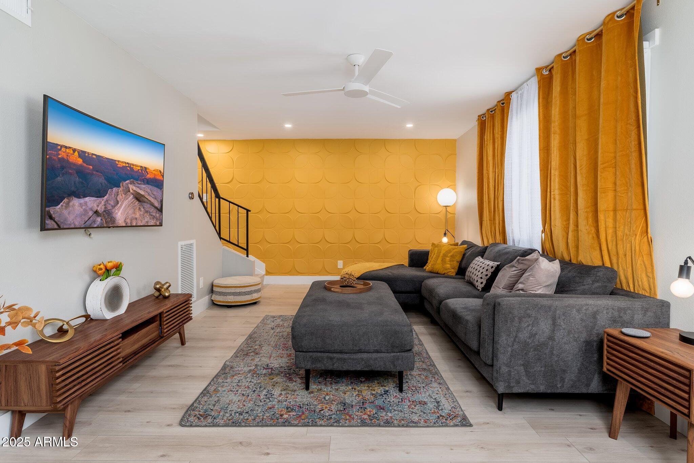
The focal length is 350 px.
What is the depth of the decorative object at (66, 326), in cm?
207.9
